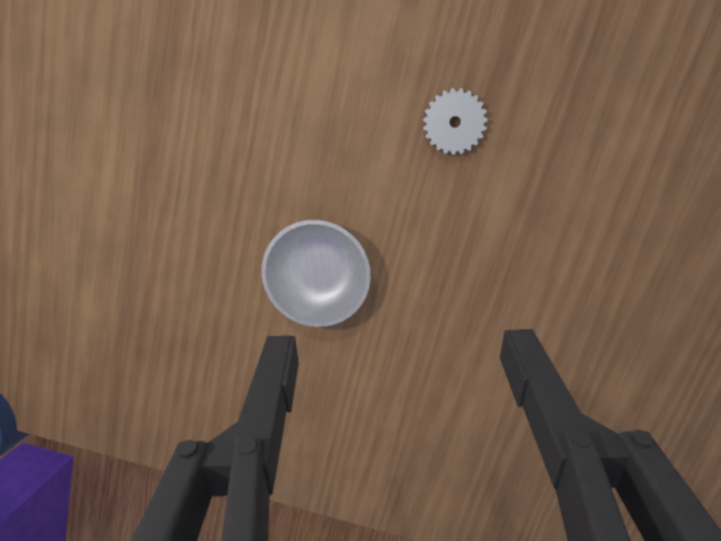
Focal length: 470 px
### Depth estimate for the spot at x=20, y=371, please. Reply in plain English.
Roughly 43.3 cm.

### Sideways, where's the gear compared to the fingertips? Reply in plain English.
Roughly 5.8 cm to the right for the gear.

### How deep is the gear relative to the fingertips, in the gripper's pointing direction? Reply in plain English.
I'd say 22.5 cm.

### Distance of the spot at x=418, y=166 from the gripper fingertips? Reply in plain English.
Something like 22.6 cm.

